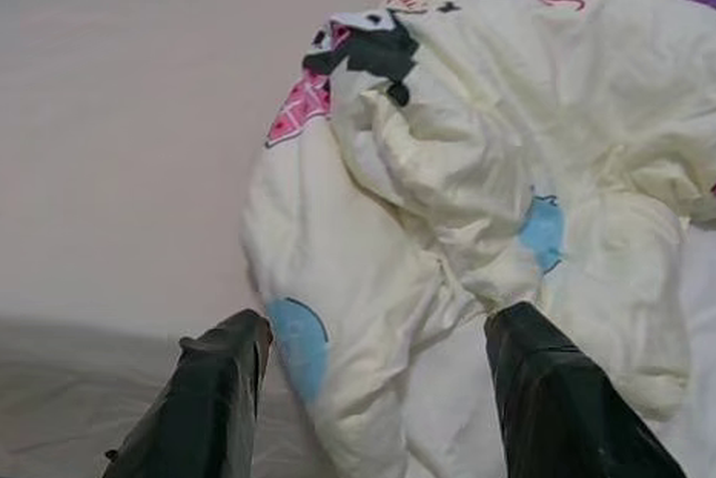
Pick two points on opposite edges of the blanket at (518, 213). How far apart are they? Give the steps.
Real size ≈ 35.7 cm
Edge pixels: (293, 86), (680, 305)
Size in pixels = sqrt((680 - 293)^2 + (305 - 86)^2) = 445 px
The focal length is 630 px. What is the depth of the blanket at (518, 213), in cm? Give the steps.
Depth = focal length * real size / size in pixels = 630 * 35.7 / 445 = 50.5 cm
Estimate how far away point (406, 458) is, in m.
0.413
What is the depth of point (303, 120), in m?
0.528
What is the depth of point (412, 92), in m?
0.451
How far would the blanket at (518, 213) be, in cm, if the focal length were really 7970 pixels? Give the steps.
Depth = focal length * real size / size in pixels = 7970 * 35.7 / 445 = 639.4 cm
